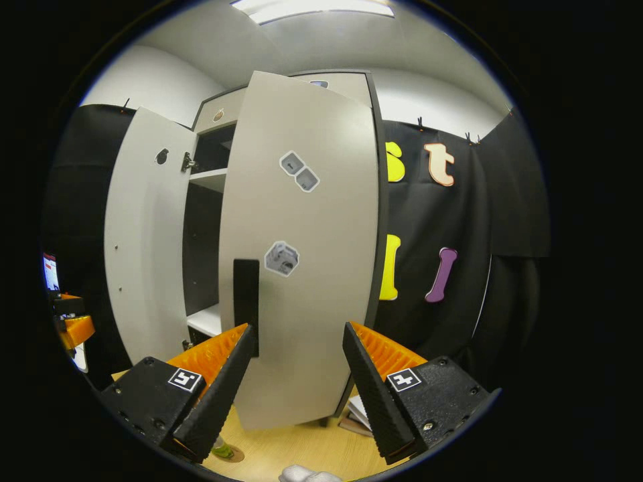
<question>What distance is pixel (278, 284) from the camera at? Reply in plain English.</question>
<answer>Pixel (278, 284) sits about 31.5 cm away.</answer>
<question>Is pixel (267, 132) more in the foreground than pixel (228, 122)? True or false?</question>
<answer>True.</answer>
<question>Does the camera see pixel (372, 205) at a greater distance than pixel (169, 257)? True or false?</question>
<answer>False.</answer>
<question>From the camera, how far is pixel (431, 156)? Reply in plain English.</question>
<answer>Maybe 79.3 cm.</answer>
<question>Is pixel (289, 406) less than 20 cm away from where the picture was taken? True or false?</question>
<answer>False.</answer>
